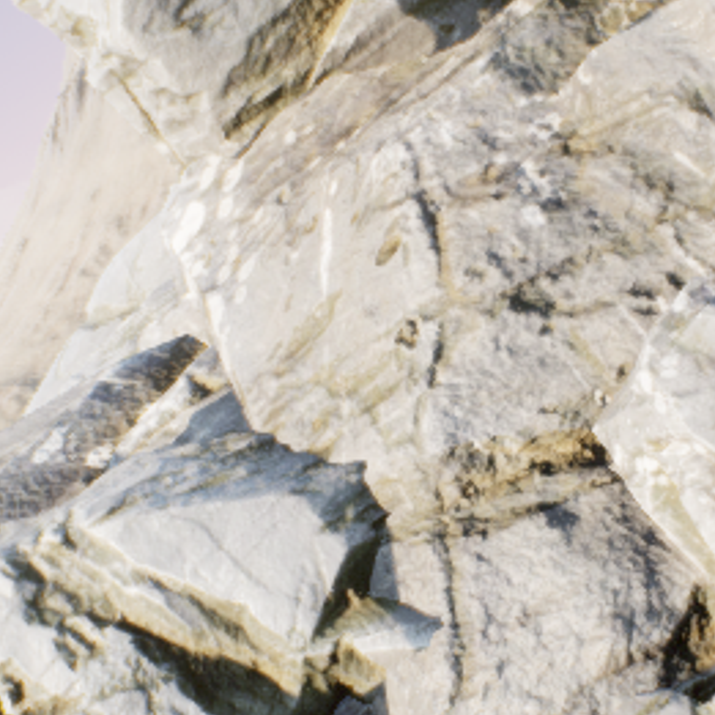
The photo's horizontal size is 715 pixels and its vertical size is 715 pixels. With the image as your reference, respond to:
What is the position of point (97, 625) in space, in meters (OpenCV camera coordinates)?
(-2.75, 2.94, 10.07)

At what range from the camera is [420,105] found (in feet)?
43.1

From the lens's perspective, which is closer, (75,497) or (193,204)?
(75,497)

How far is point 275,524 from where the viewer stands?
390 inches

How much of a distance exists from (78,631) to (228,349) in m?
4.73

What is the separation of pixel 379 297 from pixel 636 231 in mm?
3394

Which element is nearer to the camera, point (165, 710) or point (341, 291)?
point (165, 710)

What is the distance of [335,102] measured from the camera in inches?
590

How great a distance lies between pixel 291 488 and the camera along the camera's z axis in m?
10.1

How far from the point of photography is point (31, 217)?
61050 millimetres

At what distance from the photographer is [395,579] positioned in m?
9.40

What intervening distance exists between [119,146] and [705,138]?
151 ft

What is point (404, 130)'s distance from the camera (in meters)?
12.7

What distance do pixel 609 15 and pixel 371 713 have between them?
9.96 meters

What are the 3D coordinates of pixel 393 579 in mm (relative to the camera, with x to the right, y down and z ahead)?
(433, 2397, 9432)

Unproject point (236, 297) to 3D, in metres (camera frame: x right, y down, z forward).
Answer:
(-1.74, -0.90, 13.89)

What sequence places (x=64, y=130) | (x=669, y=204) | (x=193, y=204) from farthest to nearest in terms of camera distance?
(x=64, y=130)
(x=193, y=204)
(x=669, y=204)

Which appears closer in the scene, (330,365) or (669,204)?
(669,204)

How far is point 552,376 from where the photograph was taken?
9.71 meters

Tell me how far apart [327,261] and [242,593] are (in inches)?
196

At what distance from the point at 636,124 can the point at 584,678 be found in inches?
272

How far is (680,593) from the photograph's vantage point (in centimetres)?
794

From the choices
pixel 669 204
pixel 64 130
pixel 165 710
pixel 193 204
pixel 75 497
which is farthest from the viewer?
pixel 64 130
